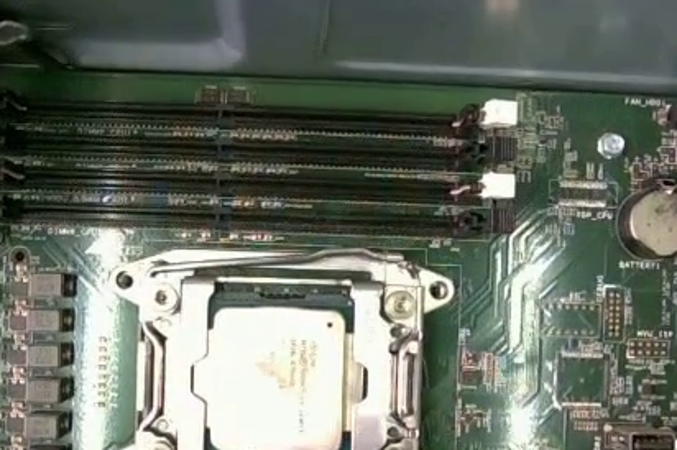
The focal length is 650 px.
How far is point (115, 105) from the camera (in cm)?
19.1
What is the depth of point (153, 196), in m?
0.194
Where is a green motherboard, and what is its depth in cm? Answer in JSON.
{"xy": [566, 399], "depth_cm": 19.8}
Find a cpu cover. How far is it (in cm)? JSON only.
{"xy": [377, 381], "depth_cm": 18.9}
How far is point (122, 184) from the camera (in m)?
0.193
